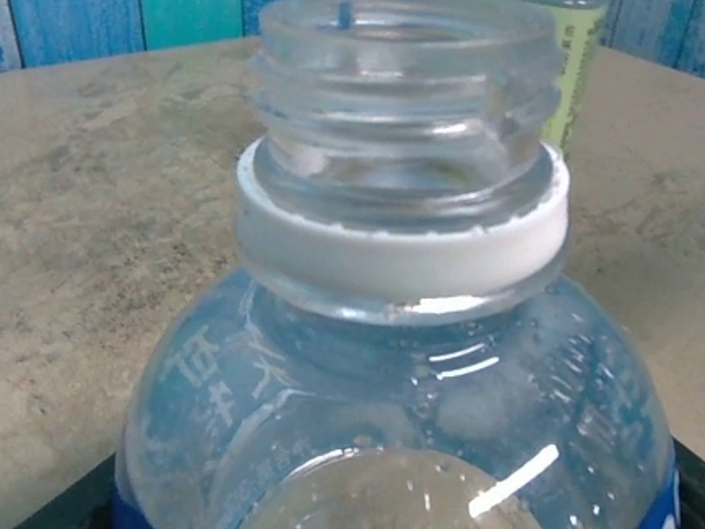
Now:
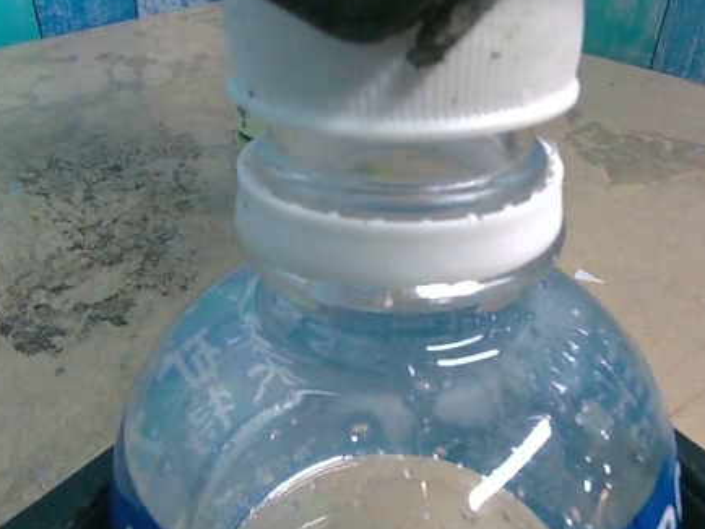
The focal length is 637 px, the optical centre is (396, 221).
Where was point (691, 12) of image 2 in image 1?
out of view
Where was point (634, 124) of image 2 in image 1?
out of view
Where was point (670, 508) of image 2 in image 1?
on the gripper
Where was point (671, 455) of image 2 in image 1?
on the gripper
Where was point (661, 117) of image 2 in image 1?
out of view
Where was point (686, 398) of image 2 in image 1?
out of view
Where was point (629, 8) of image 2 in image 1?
out of view
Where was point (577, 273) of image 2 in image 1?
out of view
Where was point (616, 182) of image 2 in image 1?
out of view
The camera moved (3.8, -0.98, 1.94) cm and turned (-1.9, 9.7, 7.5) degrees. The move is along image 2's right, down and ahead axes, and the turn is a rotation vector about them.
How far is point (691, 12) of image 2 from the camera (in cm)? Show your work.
Match in image 1: out of view, so can't triangulate
Estimated depth ≈ 58.5 cm
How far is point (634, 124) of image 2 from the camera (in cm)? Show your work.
Match in image 1: out of view, so can't triangulate
Estimated depth ≈ 45.6 cm
